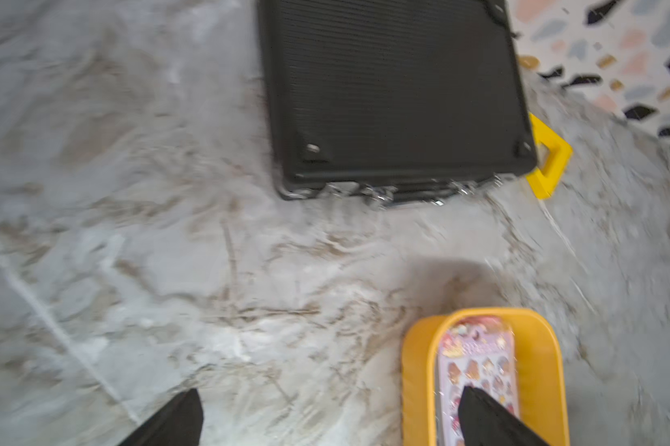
Operator: Work out how much the end effector should move sideways and vertically to point at the black briefcase seen at (398, 119). Give it in cm. No need to be exact.
Robot: 6 cm right and 7 cm up
Operator: From the tips of the fingers, how far is it to the rounded yellow plastic box seen at (536, 348) in cm? No need to be exact.
Robot: 31 cm
Operator: how much further forward from the gripper tips to the black briefcase seen at (398, 119)
Give it in cm. No need to be exact.
Robot: 21 cm
